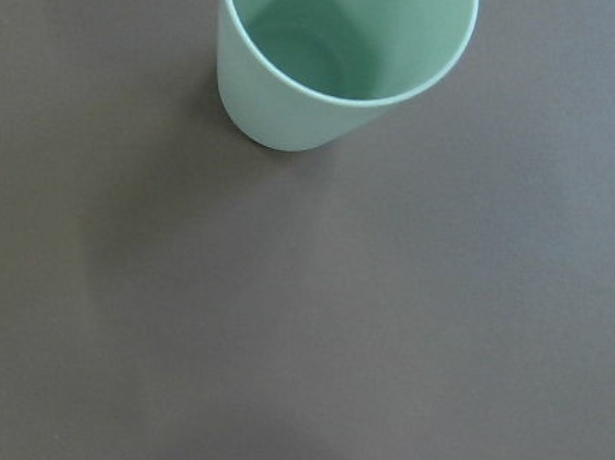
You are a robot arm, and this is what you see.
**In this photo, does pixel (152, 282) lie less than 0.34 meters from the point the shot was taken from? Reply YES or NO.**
YES

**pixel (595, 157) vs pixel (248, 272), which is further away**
pixel (595, 157)

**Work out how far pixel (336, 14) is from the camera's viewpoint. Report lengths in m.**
0.261 meters

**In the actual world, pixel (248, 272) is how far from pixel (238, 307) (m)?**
0.014 meters

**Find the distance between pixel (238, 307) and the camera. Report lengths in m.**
0.249 meters

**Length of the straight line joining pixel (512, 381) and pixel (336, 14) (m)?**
0.163 meters

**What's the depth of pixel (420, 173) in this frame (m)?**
0.279 meters

